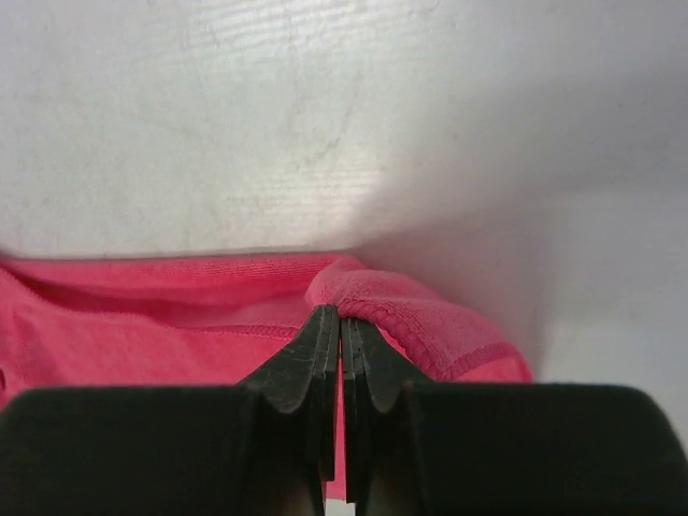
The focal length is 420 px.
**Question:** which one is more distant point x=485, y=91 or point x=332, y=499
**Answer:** point x=332, y=499

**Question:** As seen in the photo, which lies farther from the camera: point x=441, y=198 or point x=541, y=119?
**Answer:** point x=441, y=198

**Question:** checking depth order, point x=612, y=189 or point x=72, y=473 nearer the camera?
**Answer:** point x=72, y=473

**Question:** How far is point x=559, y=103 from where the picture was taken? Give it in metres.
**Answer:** 0.16

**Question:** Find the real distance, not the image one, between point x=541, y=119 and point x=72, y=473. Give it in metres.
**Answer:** 0.18

